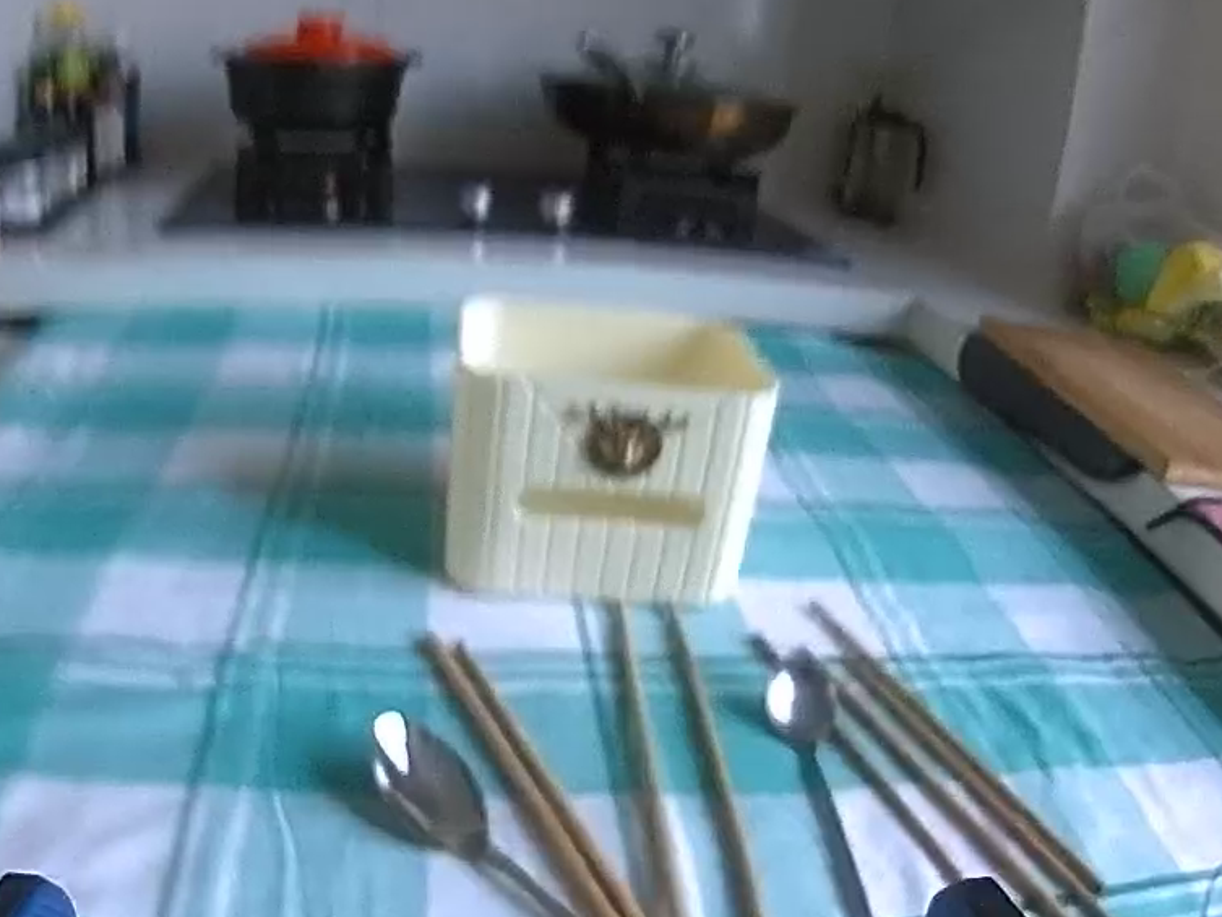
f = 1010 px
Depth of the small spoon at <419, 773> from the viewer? 39.0 centimetres
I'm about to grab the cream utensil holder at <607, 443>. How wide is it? 15.7 centimetres
